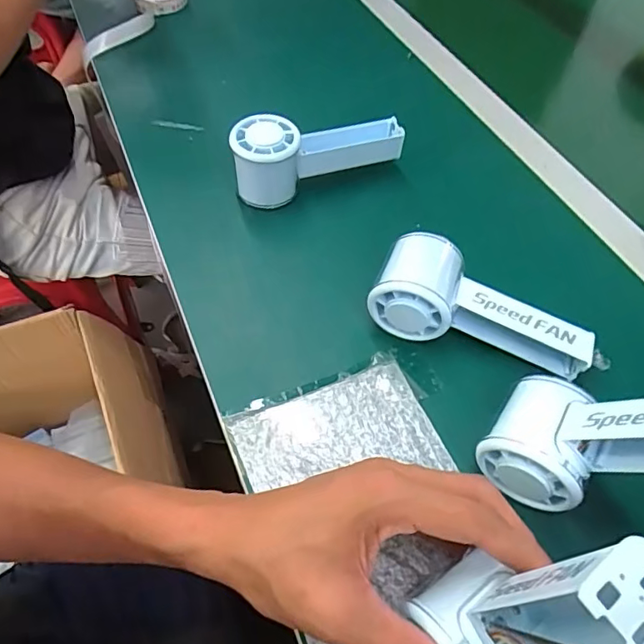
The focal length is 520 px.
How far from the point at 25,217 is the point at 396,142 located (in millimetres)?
481

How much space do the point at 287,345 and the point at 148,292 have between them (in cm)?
72.9

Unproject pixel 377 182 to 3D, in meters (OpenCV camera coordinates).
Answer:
(0.053, -0.133, 0.492)

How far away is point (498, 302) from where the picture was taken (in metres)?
0.366

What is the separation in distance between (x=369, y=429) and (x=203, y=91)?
510mm

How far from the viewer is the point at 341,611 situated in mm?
233

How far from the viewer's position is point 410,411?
35.1cm

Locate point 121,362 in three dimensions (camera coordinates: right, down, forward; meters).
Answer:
(-0.320, 0.064, 0.824)

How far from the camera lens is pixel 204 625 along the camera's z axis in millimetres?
490

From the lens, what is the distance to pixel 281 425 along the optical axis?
34.2 cm

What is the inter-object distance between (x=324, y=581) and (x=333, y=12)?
67.4 centimetres

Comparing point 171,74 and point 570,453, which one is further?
point 171,74

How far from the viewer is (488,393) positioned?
0.387m

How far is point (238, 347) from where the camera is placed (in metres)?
0.675

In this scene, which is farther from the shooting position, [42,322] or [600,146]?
[600,146]

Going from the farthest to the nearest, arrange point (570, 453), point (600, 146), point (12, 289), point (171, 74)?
point (600, 146)
point (12, 289)
point (171, 74)
point (570, 453)

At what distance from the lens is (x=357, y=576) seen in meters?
0.242

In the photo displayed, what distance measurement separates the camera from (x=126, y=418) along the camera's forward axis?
0.789 m

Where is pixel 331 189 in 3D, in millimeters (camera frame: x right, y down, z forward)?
(8, -124, 483)

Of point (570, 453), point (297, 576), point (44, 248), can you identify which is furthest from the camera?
point (44, 248)

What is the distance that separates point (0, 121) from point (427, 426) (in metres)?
0.593

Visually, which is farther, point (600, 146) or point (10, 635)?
point (600, 146)

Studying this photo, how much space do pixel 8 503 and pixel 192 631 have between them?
255 millimetres
